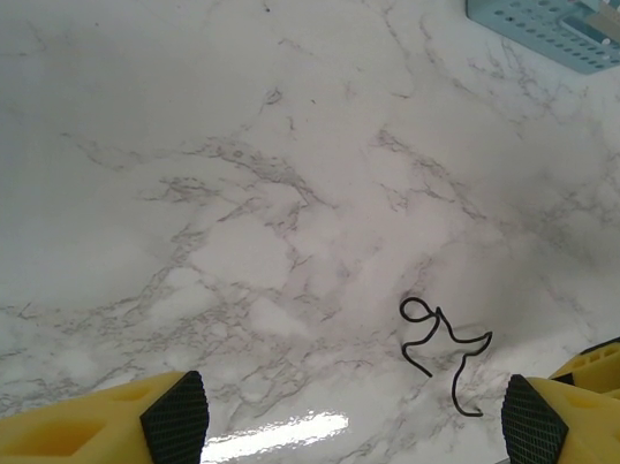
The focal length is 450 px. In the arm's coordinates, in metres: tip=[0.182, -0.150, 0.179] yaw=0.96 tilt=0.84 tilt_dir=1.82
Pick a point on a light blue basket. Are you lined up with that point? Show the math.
Light blue basket: at (590, 27)
Going straight down, the gripper lands at: (166, 337)
Error right in the picture ≈ 0.312 m
Error up in the picture ≈ 0.254 m
Picture right, in the arm's axes = (cos(yaw), sin(yaw)) = (cos(0.96), sin(0.96)) = (0.574, 0.819)
Picture up, in the arm's axes = (-sin(yaw), cos(yaw)) = (-0.819, 0.574)
Move = error right × picture right + error up × picture up = 0.312 × (0.574, 0.819) + 0.254 × (-0.819, 0.574) = (-0.029, 0.401) m
New position = tip + move = (0.182, -0.150) + (-0.029, 0.401) = (0.153, 0.251) m
Length of the move = √((-0.029)² + 0.401²) = 0.402 m
Lined up (within 0.02 m)? 0.402 ≥ 0.02, so no
